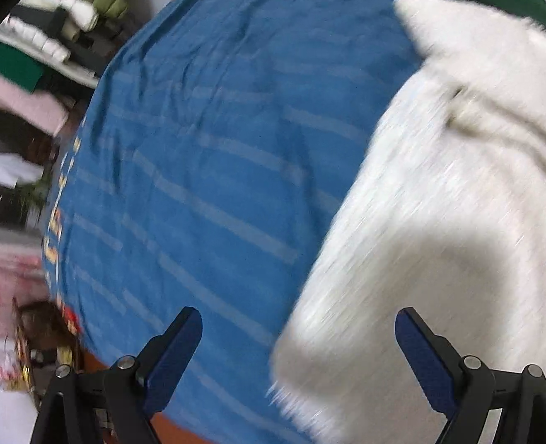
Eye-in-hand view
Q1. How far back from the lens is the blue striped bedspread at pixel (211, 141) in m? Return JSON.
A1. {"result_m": 0.248}

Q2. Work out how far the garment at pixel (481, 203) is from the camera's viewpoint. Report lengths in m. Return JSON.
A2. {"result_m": 0.143}

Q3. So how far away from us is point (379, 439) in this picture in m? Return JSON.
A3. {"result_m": 0.121}

